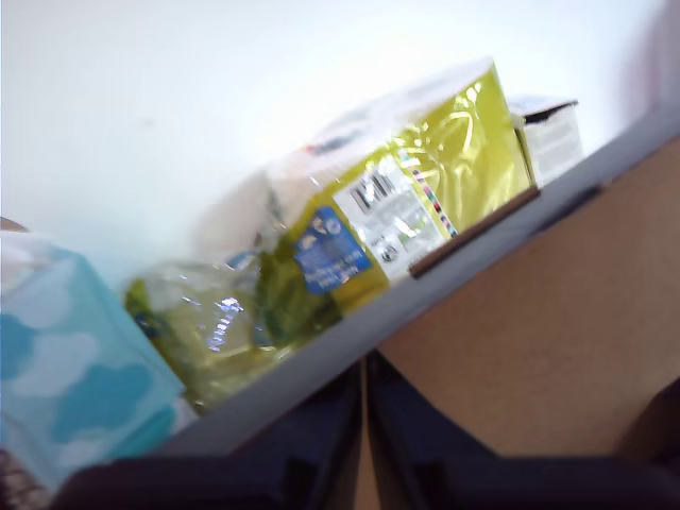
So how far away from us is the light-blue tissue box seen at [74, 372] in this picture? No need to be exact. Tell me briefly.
Its depth is about 314 mm.
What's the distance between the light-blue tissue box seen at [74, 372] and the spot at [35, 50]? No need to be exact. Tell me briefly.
Somewhere around 260 mm.
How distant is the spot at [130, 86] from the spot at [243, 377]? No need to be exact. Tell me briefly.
268 mm or so.
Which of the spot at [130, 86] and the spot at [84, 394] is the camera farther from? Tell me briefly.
The spot at [130, 86] is the more distant one.
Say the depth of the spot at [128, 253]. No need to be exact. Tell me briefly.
Roughly 424 mm.
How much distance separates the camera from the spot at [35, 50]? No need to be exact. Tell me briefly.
382 mm or so.
